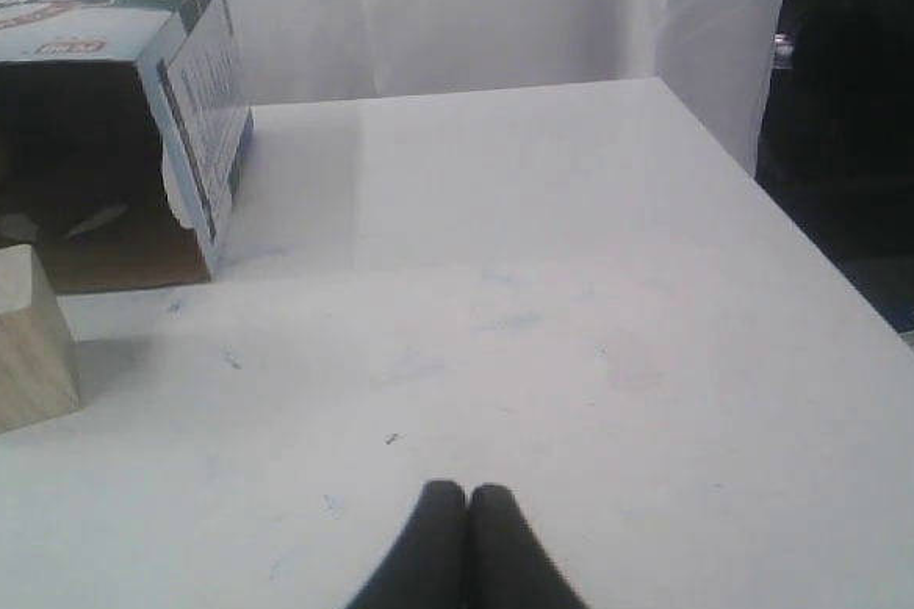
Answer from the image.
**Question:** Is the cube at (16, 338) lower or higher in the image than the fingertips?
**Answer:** Higher

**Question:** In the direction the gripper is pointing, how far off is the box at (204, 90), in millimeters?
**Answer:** 404mm

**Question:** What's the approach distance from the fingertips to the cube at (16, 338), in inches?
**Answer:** 9.2in

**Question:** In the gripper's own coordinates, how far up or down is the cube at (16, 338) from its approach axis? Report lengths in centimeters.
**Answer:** Down: 5.2cm

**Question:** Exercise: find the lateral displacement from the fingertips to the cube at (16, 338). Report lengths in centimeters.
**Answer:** Left: 20.2cm

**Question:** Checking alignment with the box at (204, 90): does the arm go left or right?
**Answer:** Left

